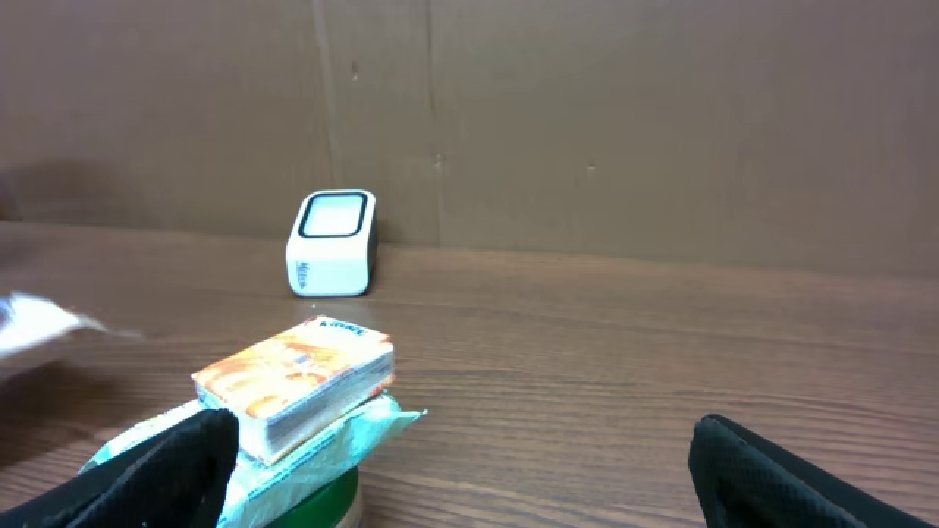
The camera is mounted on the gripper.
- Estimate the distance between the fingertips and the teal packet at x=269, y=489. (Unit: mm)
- 129 mm, roughly.
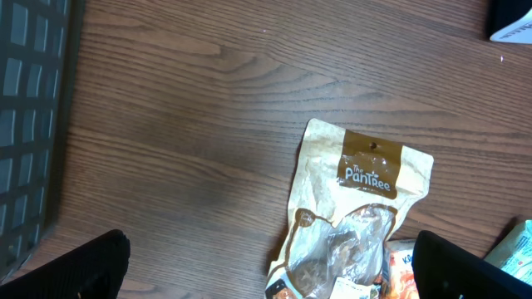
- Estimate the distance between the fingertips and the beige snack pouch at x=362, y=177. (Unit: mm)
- 218 mm, roughly.
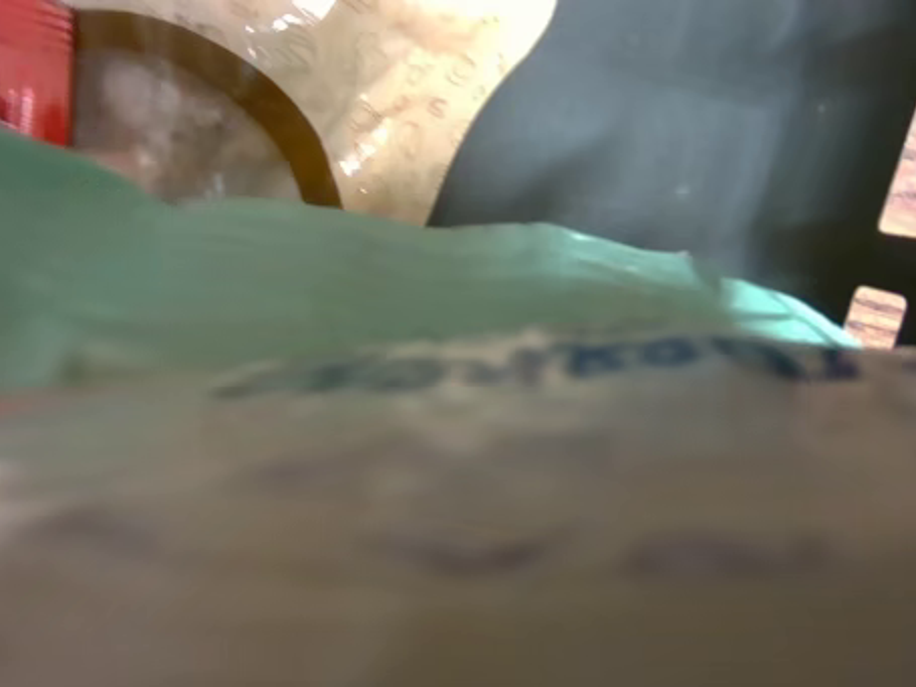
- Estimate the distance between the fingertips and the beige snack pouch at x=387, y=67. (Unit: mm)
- 89 mm, roughly.
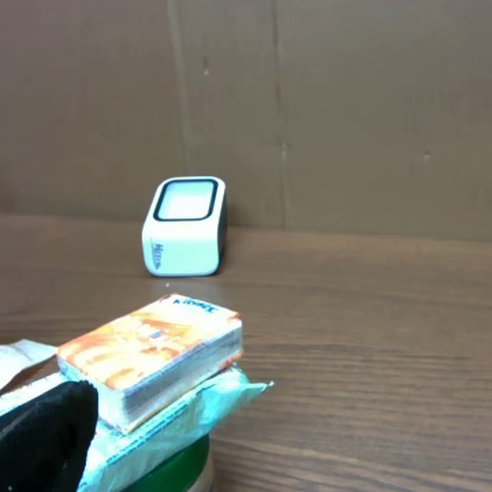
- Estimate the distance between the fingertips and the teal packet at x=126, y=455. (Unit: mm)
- 129 mm, roughly.
